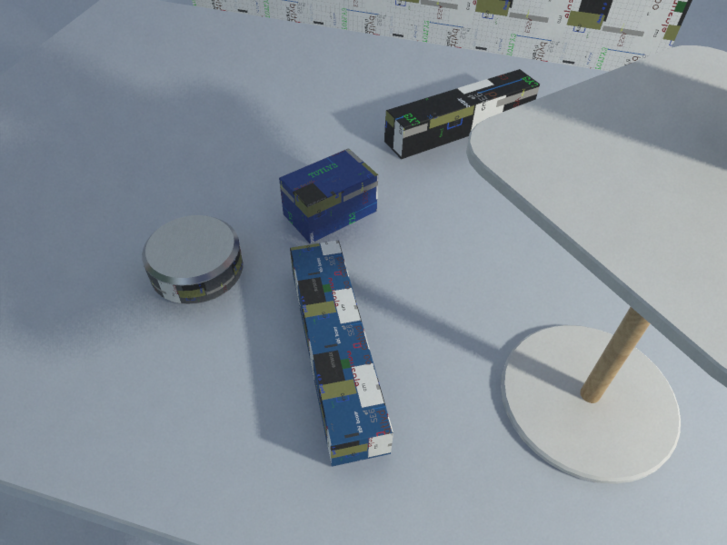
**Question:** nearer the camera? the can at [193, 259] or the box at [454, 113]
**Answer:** can

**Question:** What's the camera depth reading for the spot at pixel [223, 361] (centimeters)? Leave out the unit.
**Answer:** 48.0

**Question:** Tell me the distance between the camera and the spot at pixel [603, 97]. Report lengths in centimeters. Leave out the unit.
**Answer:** 33.0

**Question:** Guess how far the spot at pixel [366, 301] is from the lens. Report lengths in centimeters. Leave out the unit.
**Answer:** 52.5

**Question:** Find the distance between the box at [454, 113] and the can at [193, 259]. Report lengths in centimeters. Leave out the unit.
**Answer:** 33.2

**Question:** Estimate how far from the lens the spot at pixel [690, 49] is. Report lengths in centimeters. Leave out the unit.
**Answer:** 36.8

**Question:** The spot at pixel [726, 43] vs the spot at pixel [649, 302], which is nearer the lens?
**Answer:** spot at pixel [649, 302]

